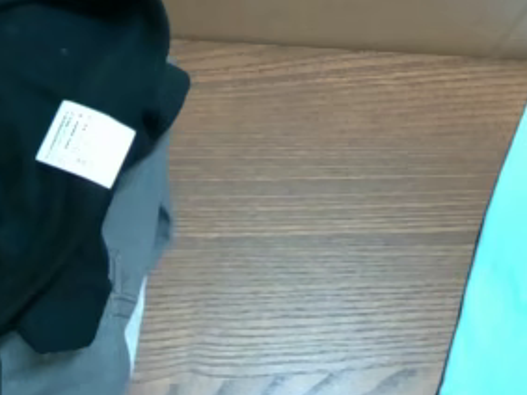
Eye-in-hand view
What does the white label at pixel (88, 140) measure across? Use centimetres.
3.2
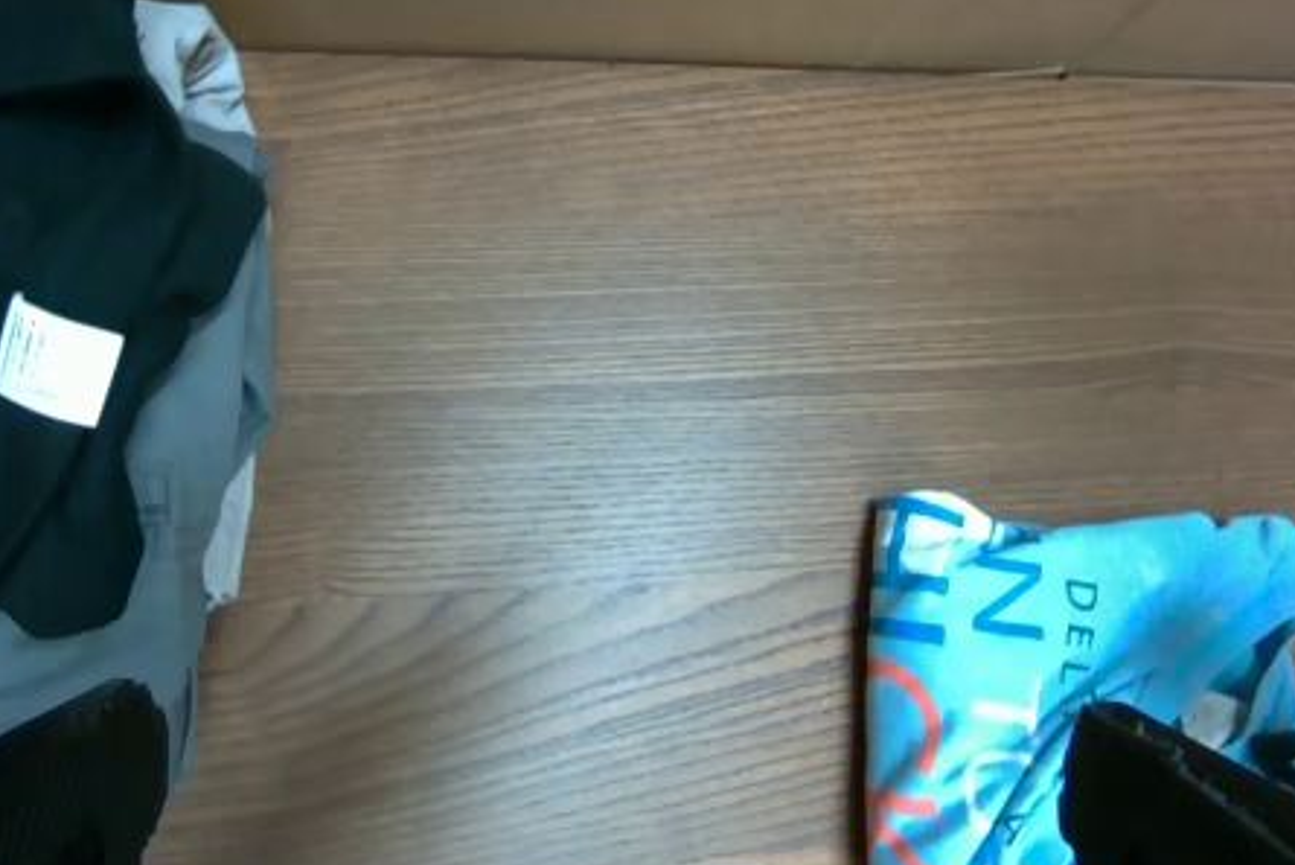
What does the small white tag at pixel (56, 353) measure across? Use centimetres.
3.0
